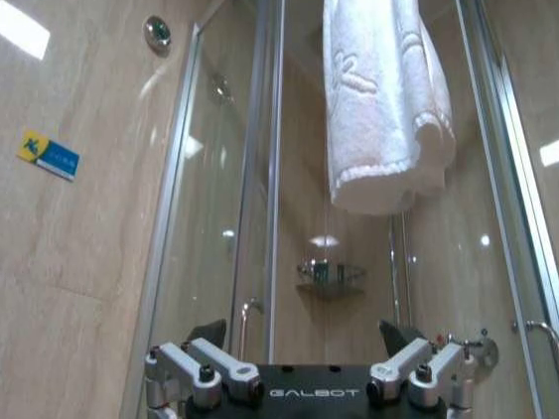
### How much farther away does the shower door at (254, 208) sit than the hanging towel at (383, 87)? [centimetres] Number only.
13.0

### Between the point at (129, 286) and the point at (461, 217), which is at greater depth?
point at (461, 217)

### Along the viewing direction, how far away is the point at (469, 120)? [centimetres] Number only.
123.4

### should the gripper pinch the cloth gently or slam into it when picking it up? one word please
gently

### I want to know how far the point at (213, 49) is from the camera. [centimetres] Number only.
119.7

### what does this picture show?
it shows a bathroom shower with glass panels and a white towel hanging in front, seen from just behind a robot gripper.

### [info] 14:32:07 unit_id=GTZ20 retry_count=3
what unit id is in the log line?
the unit id is GTZ20.

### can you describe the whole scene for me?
a robot gripper is facing a shower enclosure with glass panels and metal frames, set against beige marble-look walls. a white towel hangs at the top in front of the shower, and a small corner shelf is visible inside. there's also a blue and yellow sticker on the wall to the left.

